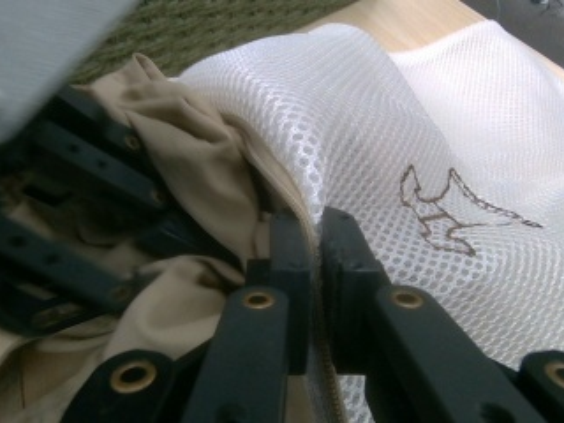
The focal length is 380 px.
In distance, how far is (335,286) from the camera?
8.0cm

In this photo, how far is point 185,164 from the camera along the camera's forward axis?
0.415 feet

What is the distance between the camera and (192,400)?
0.048 metres

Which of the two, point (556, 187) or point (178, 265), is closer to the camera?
point (178, 265)

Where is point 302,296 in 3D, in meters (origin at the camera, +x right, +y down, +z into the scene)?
(0.004, 0.017, 0.078)

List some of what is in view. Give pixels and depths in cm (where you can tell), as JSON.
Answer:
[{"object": "white mesh bag", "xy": [445, 133]}, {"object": "brown stitched emblem", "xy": [452, 212]}, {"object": "beige garment", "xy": [200, 159], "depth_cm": 12.4}]

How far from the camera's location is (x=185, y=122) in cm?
12.9

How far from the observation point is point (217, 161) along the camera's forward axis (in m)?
0.124

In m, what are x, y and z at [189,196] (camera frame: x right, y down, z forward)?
(-0.032, -0.005, 0.131)

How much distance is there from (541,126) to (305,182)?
0.314 metres

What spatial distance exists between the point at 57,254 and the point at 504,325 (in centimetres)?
20.3

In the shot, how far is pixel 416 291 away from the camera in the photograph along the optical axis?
0.073 m

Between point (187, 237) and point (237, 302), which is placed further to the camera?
point (187, 237)

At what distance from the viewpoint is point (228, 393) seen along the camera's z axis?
0.049 m

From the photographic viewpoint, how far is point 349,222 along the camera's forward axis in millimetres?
97

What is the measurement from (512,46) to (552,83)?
5.2cm

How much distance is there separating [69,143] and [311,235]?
83mm

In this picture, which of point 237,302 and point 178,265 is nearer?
point 237,302
